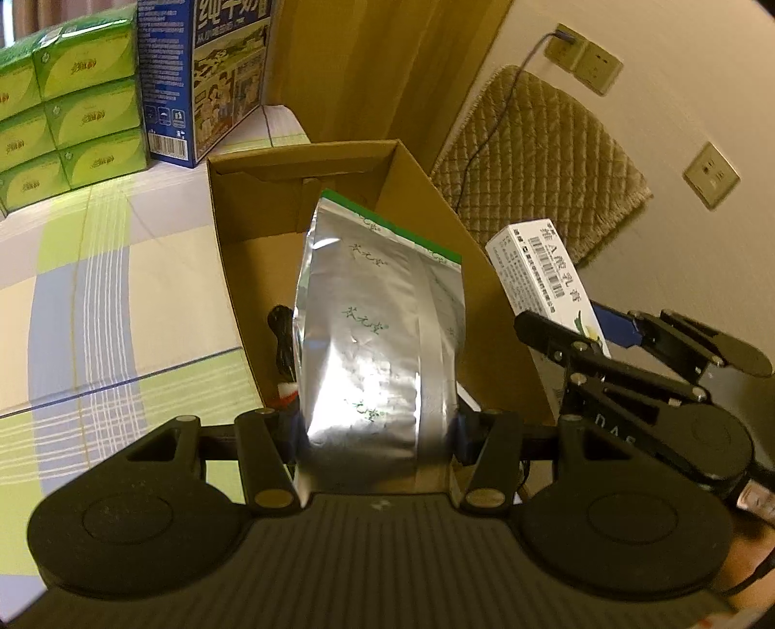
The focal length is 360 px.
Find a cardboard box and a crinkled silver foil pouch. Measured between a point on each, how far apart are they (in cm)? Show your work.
Cardboard box: pixel (267, 190), depth ≈ 35.4 cm
Crinkled silver foil pouch: pixel (380, 308), depth ≈ 12.8 cm
Difference in the image plane ≈ 17.1 cm
Depth difference = 35.4 - 12.8 = 22.6 cm
Straight-line distance = sqrt(difference in the image plane^2 + depth difference^2) = sqrt(17.1^2 + 22.6^2) = 28.3 cm
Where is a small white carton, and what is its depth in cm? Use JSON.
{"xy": [528, 256], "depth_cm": 20.1}
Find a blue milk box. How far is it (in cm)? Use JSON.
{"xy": [203, 51], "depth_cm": 31.7}
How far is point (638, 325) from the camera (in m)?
0.186
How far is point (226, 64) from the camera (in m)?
0.379
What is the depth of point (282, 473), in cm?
6.9
